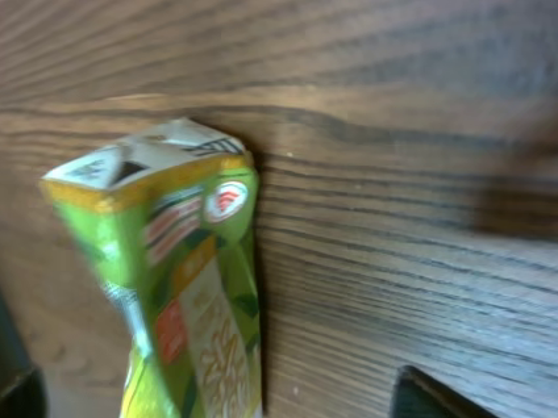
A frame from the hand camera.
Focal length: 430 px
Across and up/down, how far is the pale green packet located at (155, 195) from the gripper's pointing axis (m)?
left: 0.015m; up: 0.036m
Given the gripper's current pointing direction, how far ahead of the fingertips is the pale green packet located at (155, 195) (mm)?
about 28mm
